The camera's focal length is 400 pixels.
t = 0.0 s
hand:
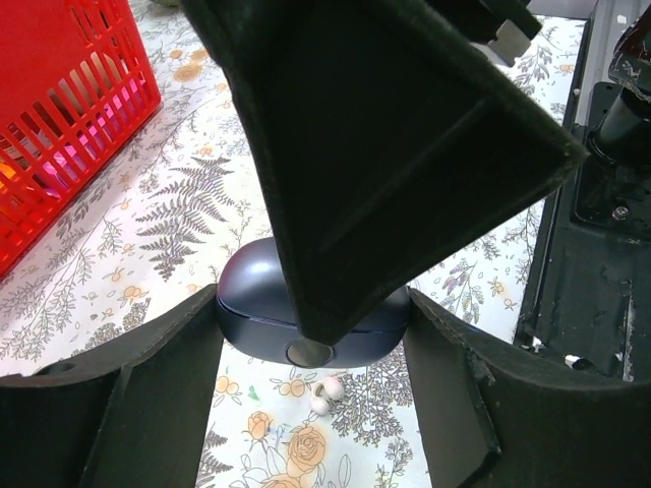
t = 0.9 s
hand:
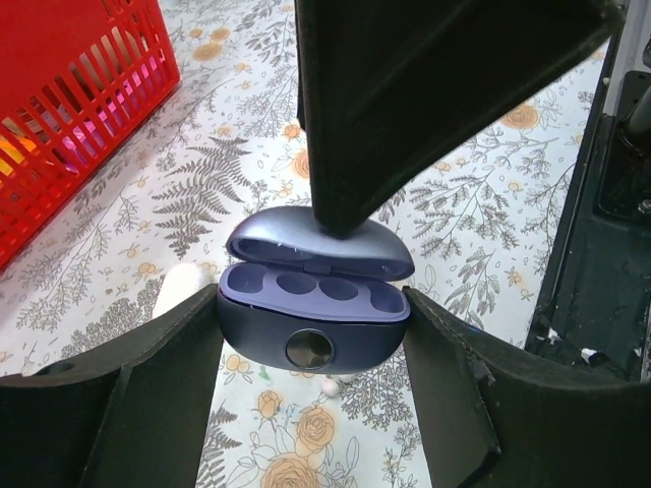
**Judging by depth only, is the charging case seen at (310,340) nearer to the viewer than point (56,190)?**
yes

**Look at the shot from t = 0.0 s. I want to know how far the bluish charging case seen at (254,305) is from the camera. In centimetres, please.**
11.7 centimetres

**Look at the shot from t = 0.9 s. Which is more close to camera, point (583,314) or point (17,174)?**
point (583,314)

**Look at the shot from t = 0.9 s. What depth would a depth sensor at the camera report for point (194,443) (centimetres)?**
11.0 centimetres

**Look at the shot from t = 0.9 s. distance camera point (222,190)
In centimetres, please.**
41.0 centimetres

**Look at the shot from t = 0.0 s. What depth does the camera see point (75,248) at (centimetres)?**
40.4 centimetres

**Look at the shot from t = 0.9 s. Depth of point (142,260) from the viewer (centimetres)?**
37.8 centimetres

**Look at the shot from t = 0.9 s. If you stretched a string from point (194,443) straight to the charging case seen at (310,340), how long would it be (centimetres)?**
4.3 centimetres

